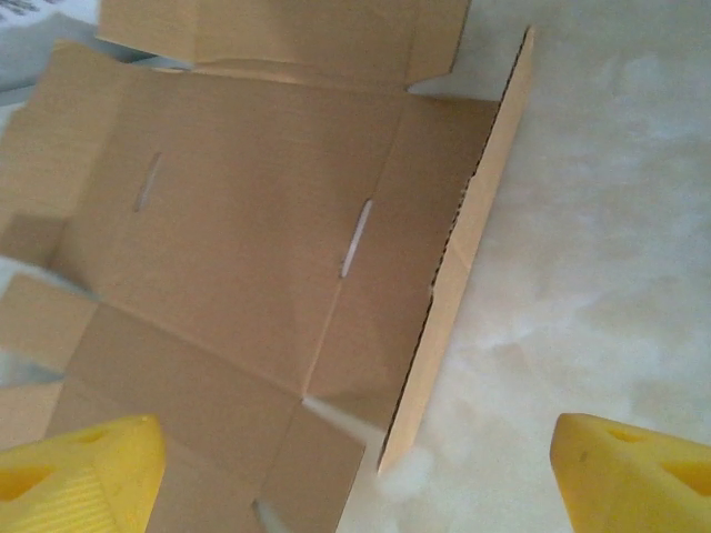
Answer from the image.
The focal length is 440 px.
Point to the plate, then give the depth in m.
No plate visible.
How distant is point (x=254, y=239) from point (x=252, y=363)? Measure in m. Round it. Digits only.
0.06
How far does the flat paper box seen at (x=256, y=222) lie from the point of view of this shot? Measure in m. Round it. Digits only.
0.23
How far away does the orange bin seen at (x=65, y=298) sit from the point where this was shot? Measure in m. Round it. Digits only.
Not in frame.
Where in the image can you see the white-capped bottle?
White-capped bottle not visible.
